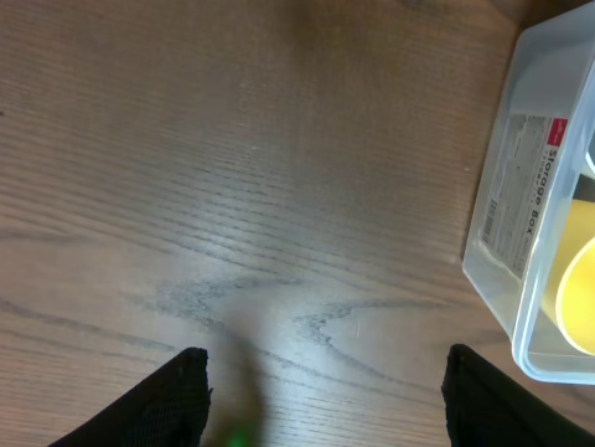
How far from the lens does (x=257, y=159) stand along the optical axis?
256mm

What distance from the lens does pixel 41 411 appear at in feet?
1.03

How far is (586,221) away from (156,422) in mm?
208

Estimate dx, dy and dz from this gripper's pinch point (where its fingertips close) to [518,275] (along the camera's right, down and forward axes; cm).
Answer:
(10.8, -0.8, 10.1)

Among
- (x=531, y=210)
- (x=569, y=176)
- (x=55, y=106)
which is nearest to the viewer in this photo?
(x=569, y=176)

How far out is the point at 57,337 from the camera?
0.29 meters

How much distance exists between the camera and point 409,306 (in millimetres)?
291

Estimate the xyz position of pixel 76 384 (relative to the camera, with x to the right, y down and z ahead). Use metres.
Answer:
(-0.165, 0.120, 0.307)

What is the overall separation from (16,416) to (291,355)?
216 millimetres

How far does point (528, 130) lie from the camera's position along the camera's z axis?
0.675ft

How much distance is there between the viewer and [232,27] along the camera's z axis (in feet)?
0.76

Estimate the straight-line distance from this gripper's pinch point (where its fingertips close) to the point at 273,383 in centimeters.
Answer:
23.3

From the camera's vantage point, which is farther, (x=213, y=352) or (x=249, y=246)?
(x=213, y=352)

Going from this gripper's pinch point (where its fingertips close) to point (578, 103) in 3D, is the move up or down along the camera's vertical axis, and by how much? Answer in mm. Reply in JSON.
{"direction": "up", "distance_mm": 83}

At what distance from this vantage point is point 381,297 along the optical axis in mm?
288

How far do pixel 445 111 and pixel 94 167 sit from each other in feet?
0.73

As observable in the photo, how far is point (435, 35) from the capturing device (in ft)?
0.77

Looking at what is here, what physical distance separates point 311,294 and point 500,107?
0.576 ft

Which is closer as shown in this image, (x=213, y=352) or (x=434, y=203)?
(x=434, y=203)

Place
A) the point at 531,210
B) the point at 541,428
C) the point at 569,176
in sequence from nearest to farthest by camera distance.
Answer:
the point at 541,428
the point at 569,176
the point at 531,210

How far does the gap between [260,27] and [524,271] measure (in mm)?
192

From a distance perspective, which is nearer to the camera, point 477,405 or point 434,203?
point 477,405

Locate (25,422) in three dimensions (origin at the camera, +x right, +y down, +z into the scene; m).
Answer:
(-0.209, 0.153, 0.317)

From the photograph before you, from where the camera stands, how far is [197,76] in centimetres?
24.0

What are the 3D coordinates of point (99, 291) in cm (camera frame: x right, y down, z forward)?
(-13.6, 4.7, 28.3)

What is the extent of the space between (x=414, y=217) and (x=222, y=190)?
12.9 centimetres

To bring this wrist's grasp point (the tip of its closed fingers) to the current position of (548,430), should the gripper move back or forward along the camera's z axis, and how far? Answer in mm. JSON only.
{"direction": "back", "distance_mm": 39}
